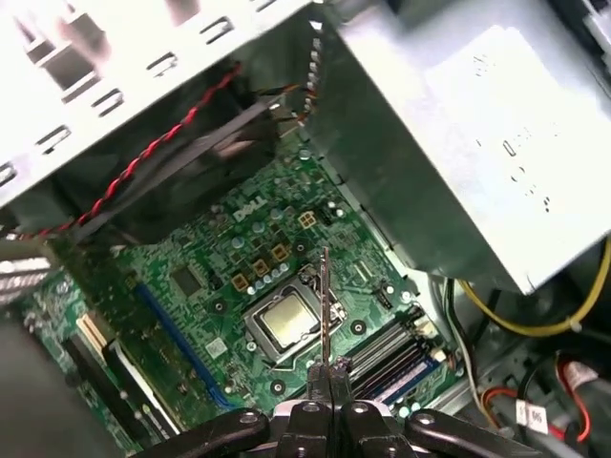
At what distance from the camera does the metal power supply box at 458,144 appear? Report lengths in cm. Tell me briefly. The distance from the camera to the metal power supply box at 458,144 is 14.9 cm.
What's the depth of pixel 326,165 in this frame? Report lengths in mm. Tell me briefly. Relative to the camera, pixel 326,165 sits at a depth of 296 mm.
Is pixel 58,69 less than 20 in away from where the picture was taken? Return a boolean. true
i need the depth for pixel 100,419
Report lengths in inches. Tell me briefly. The distance from the camera to pixel 100,419 is 10.8 in.
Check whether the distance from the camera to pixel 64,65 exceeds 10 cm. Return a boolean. true
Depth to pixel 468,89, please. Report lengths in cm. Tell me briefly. Seen from the camera, pixel 468,89 lies at a depth of 14.9 cm.
